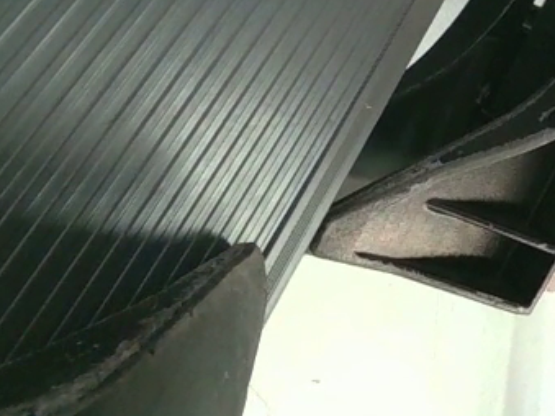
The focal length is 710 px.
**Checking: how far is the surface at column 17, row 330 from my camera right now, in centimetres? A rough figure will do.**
12

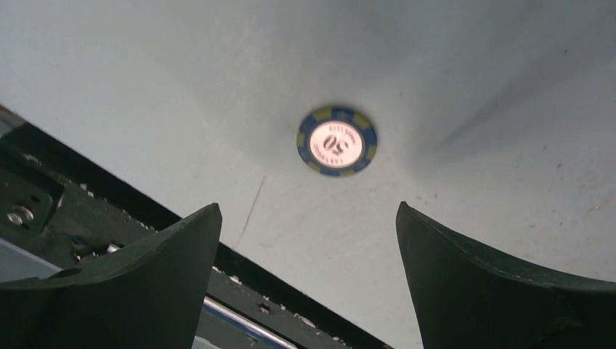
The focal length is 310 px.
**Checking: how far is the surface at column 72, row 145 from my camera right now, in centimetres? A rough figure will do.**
19

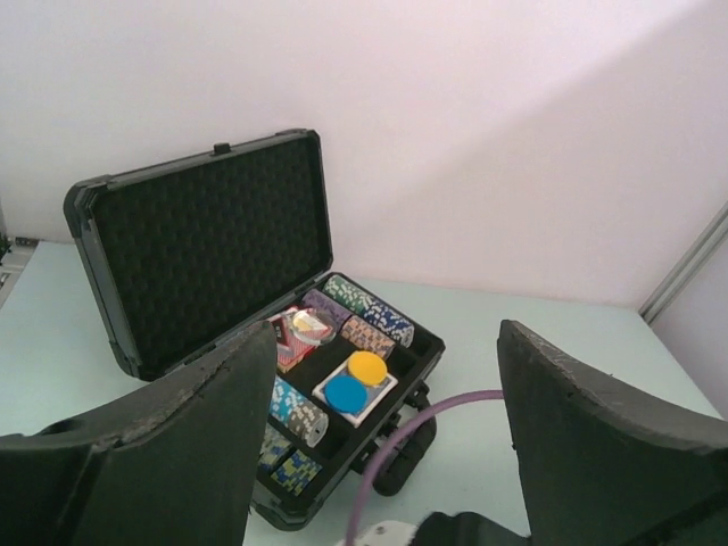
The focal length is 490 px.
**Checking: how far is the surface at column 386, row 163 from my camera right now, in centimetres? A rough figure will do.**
73

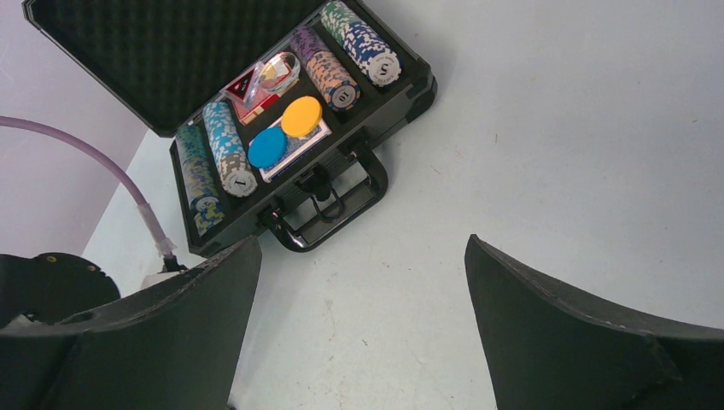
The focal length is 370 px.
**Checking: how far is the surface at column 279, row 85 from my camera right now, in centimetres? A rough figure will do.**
45

